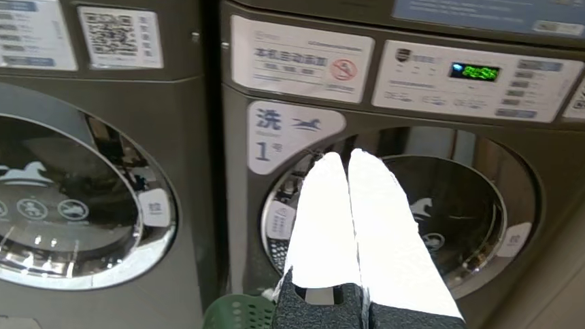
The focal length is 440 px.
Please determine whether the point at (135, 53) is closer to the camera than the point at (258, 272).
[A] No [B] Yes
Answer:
[B]
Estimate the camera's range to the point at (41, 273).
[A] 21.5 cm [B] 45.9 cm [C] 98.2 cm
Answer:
[C]
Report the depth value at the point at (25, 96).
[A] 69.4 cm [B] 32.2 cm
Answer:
[A]
